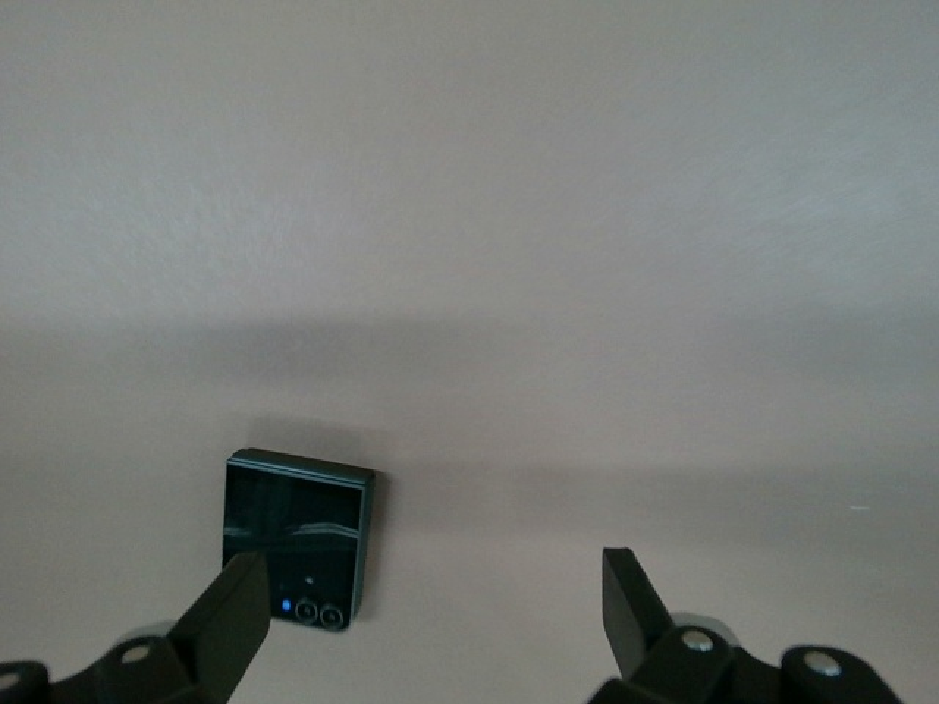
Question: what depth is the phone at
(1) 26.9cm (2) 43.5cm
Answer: (1) 26.9cm

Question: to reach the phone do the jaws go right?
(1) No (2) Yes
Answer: (1) No

